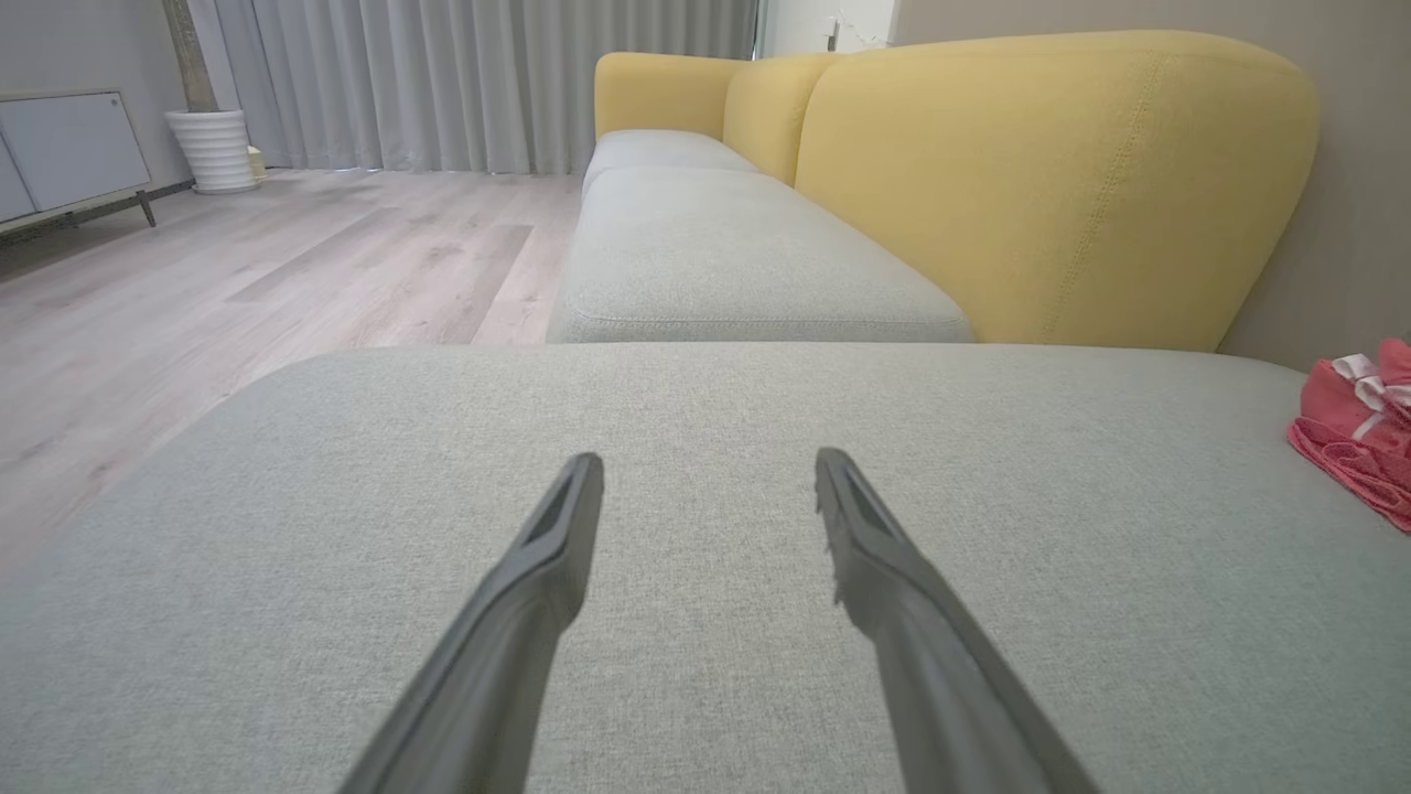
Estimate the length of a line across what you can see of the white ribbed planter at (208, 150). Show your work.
True size ≈ 27.6 cm
Edges: (185, 155), (247, 143)
Size in the image = √((247 − 185)² + (155 − 143)²) = 63 px
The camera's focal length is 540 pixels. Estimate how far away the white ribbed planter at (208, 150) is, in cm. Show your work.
Depth = focal length × true size / size in the image = 540 × 27.6 / 63 = 236.6 cm
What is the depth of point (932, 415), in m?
0.378
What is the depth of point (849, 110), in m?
1.200
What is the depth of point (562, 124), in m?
3.356
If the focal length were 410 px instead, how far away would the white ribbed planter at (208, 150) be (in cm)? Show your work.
Depth = focal length × true size / size in the image = 410 × 27.6 / 63 = 179.6 cm
